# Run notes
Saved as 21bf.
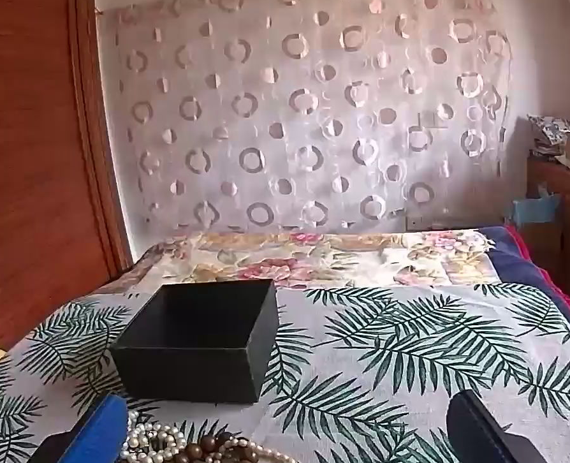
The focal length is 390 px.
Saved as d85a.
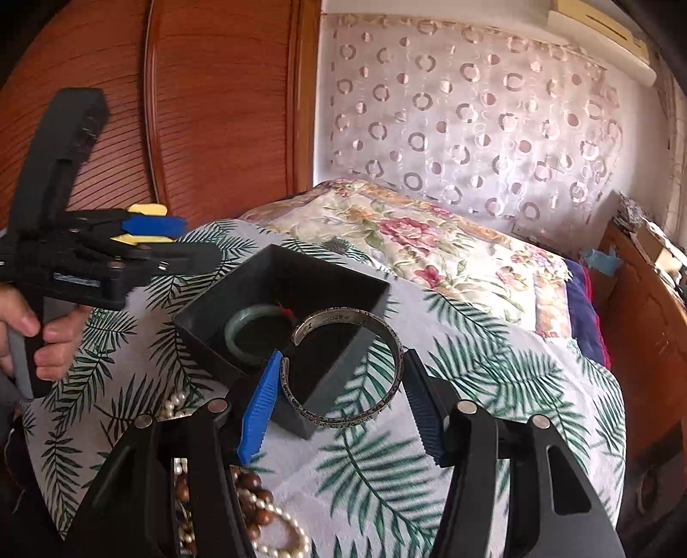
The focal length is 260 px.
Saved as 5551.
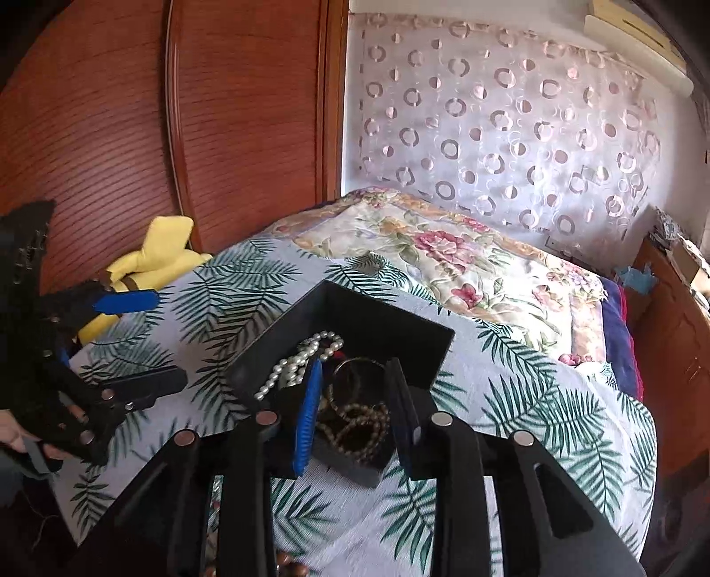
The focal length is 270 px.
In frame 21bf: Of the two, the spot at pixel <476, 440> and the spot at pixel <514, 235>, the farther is the spot at pixel <514, 235>.
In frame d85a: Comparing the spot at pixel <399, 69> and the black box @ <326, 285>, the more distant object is the spot at pixel <399, 69>.
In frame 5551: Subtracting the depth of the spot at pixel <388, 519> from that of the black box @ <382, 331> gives 0.09 meters.
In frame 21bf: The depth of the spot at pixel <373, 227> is 2.24 meters.
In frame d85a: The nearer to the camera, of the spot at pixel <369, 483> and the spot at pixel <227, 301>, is the spot at pixel <369, 483>.
